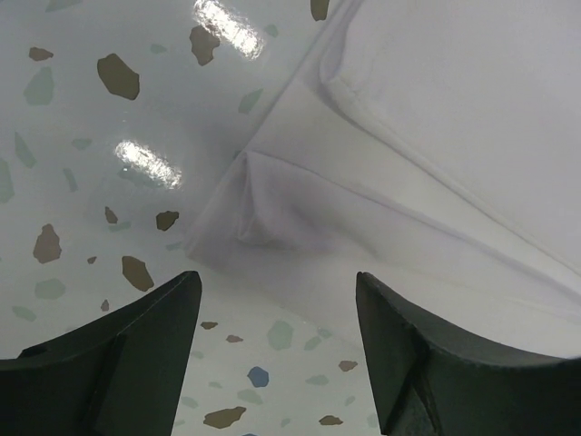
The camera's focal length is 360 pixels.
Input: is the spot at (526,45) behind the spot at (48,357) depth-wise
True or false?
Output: true
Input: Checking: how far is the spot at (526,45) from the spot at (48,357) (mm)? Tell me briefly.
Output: Roughly 207mm.
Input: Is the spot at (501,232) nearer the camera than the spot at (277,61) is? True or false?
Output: false
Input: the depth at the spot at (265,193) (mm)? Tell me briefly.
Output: Depth: 169mm.
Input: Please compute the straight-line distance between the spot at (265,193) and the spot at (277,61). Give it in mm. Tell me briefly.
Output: That's roughly 58mm.
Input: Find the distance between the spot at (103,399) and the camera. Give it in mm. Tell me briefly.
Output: It's about 71mm away.
